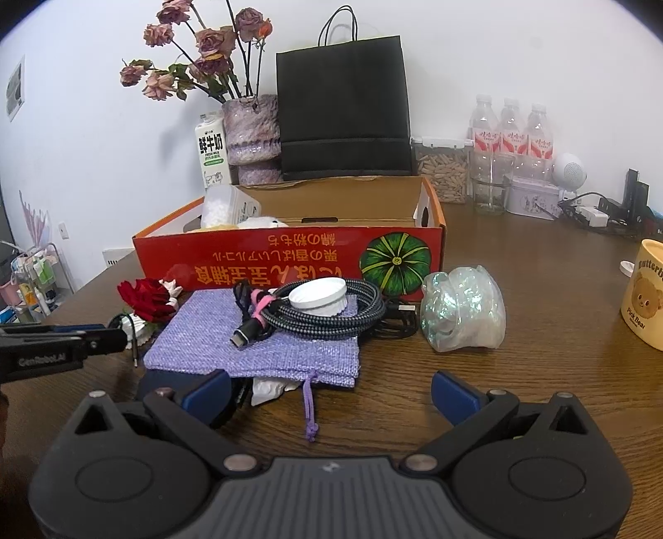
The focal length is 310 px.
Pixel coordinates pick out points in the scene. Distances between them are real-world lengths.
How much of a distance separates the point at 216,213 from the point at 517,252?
0.389m

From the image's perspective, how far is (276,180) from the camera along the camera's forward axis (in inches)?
25.13

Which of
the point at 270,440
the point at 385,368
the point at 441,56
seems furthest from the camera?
the point at 441,56

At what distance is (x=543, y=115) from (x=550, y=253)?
356 mm

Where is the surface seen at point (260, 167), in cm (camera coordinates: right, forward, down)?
(-15.5, 60.5, -28.2)

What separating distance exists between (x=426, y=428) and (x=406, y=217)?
1.160ft

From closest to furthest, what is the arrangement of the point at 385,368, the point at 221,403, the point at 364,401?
the point at 221,403
the point at 364,401
the point at 385,368

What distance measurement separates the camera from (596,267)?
30.0cm

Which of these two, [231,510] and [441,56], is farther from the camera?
[441,56]

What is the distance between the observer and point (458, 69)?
469 mm

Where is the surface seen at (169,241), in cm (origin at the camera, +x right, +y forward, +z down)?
(-16.8, 28.3, -6.0)

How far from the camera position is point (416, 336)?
0.230 meters

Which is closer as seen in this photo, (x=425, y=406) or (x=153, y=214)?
(x=425, y=406)

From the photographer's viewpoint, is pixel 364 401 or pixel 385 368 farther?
pixel 385 368

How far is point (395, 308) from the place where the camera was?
0.235m

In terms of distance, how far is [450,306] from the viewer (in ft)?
0.587

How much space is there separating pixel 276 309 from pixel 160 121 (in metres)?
0.877

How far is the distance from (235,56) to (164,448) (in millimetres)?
741

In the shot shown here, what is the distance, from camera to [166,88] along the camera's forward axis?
0.450 meters

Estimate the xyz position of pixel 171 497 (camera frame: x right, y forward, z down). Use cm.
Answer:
(-2.8, 4.0, 3.5)

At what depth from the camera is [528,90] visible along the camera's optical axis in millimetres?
439

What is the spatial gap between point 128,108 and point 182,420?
110.6 centimetres

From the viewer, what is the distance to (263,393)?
0.582 ft
